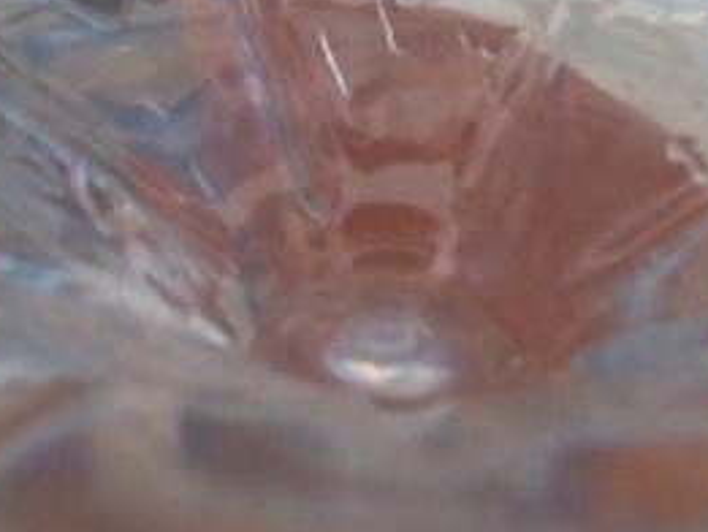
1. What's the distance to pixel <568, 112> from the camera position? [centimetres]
18.0 centimetres
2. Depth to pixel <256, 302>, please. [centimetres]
15.8 centimetres
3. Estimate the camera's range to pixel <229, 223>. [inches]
6.3 inches
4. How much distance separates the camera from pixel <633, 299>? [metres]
0.170 metres
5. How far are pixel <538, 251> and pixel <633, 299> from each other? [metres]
0.017 metres
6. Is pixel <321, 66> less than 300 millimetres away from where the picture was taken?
yep
